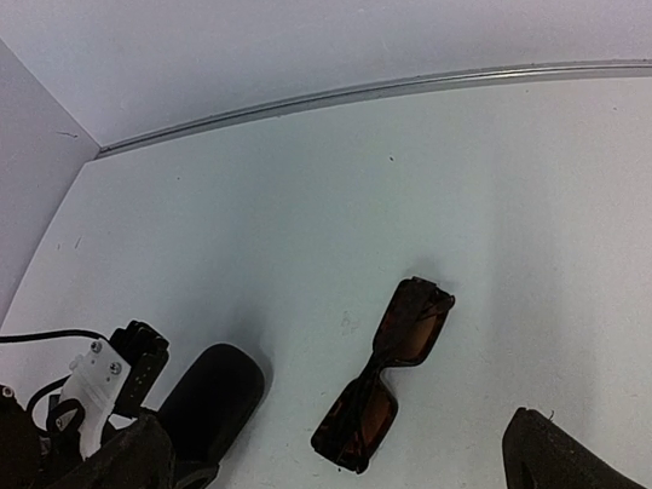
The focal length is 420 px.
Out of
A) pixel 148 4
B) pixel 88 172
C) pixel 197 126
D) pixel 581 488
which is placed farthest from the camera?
pixel 88 172

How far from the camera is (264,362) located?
0.33 meters

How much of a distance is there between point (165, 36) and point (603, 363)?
627mm

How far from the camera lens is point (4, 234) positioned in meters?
0.60

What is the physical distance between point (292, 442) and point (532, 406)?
17.2cm

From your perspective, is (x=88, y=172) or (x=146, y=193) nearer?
(x=146, y=193)

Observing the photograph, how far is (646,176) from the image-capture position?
27.5 centimetres

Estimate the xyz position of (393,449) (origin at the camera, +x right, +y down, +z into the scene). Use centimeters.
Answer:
(4.5, 13.8, 25.6)

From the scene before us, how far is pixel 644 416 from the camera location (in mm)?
195

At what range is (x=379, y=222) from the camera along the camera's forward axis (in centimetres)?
36.4

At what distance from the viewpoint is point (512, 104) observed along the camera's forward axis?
37.4cm

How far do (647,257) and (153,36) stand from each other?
0.64 meters

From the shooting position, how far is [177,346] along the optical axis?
0.38 m

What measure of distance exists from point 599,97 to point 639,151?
8.1 centimetres

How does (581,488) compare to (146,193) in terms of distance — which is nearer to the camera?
(581,488)

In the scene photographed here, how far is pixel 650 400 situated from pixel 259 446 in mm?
281

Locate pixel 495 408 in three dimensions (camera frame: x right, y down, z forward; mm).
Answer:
(110, 108, 244)

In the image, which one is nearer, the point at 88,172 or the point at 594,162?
the point at 594,162

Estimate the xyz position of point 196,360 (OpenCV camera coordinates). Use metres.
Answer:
(-0.109, 0.097, 0.332)

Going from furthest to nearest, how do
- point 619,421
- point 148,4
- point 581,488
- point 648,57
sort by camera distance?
point 148,4 > point 648,57 > point 619,421 > point 581,488

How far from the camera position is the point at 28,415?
14.4 cm

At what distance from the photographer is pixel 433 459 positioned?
0.24 meters

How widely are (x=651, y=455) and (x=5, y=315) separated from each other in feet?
2.88
